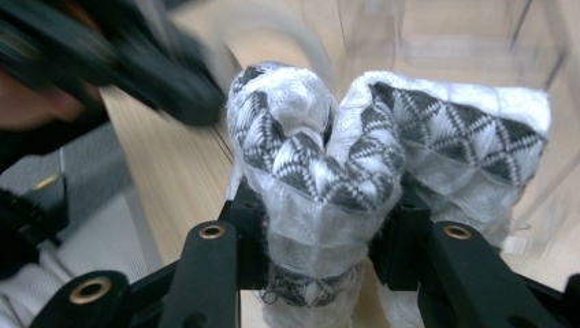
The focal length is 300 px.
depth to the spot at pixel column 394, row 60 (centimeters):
24.0
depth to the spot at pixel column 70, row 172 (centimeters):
131.5
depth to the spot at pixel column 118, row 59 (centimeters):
10.8
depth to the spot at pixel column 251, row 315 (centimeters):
14.3
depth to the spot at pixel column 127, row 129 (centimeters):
27.0
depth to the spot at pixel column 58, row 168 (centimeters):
135.1
